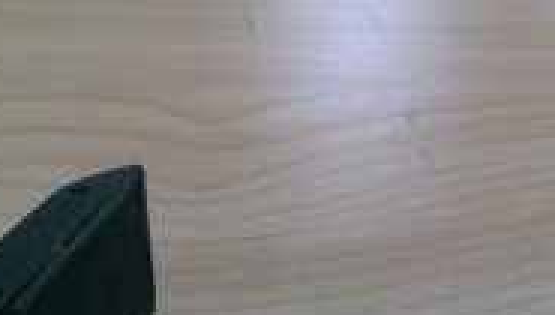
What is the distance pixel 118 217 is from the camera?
8.8 cm

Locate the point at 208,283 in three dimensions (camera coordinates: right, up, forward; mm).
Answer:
(-15, -28, 145)

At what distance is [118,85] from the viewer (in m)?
0.193

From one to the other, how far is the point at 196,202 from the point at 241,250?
0.72 inches

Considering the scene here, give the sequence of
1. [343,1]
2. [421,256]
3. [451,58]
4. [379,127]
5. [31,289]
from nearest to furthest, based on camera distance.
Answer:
[31,289] < [421,256] < [379,127] < [451,58] < [343,1]

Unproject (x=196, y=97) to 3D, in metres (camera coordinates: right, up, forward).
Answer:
(-0.022, 0.017, 0.190)

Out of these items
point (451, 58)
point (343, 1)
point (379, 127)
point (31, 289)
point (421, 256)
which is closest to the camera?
point (31, 289)

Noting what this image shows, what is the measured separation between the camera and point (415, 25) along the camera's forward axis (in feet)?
0.737

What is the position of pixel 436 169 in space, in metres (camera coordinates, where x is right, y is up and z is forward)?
(0.043, -0.003, 0.173)

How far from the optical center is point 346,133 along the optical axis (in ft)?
0.598

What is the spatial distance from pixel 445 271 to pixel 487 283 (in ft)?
0.033

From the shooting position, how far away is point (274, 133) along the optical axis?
181 millimetres

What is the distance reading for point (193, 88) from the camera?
193mm

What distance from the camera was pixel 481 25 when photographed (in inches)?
8.94

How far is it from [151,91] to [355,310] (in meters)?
0.090

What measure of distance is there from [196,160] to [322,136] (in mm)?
35

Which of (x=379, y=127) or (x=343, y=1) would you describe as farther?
(x=343, y=1)

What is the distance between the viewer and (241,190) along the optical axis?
165mm

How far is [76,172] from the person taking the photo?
0.551 ft

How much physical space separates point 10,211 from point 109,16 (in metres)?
0.084

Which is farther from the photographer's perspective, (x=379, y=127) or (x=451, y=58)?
(x=451, y=58)

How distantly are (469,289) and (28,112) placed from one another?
12.4 cm

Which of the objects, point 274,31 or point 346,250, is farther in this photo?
point 274,31
